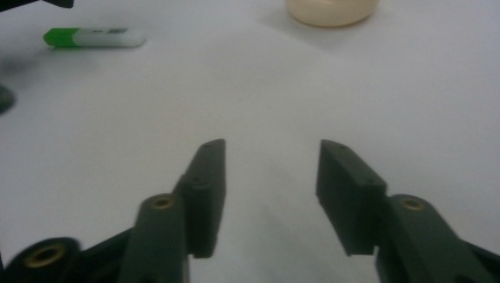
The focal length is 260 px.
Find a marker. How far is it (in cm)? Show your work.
Pixel: (61, 38)
Edge pixels: (44, 37), (145, 37)
Apparent span = 145 - 44 = 101 px
Actual span ≈ 12.4 cm
Distance = focal length × actual span / apparent span = 260 × 12.4 / 101 = 31.9 cm
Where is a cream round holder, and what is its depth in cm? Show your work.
Pixel: (320, 13)
Edge pixels: (290, 13), (370, 13)
Apparent span = 370 - 290 = 80 px
Actual span ≈ 8.4 cm
Distance = focal length × actual span / apparent span = 260 × 8.4 / 80 = 27.3 cm
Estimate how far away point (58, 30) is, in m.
0.309
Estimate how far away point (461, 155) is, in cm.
16.6
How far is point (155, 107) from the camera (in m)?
0.225
